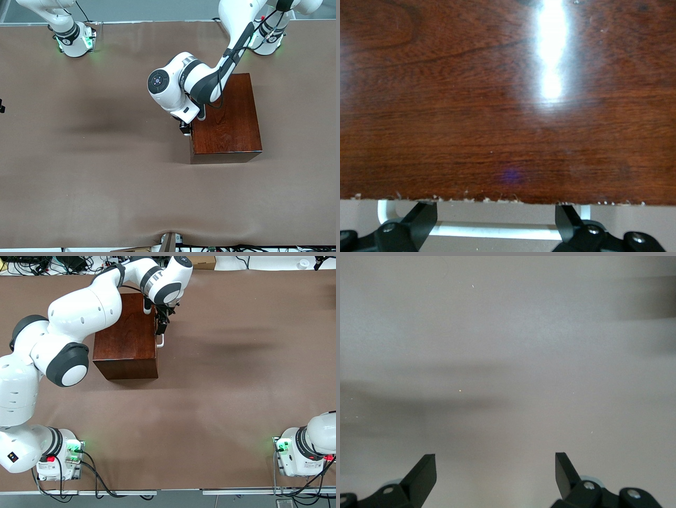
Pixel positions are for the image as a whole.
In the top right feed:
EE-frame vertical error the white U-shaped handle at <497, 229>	3.4cm down.
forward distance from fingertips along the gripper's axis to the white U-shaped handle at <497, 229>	2.2cm.
